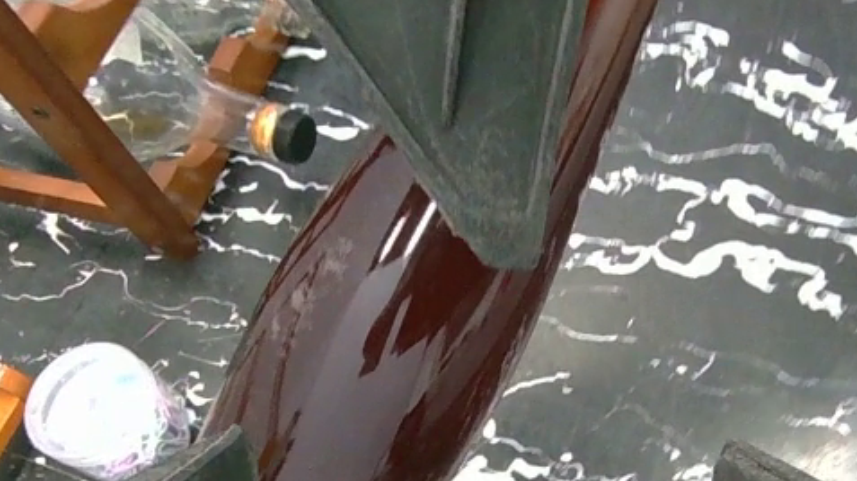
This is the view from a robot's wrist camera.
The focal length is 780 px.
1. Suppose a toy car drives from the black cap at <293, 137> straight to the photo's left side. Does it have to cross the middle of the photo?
No.
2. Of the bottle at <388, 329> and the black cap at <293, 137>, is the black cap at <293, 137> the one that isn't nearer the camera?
Yes.
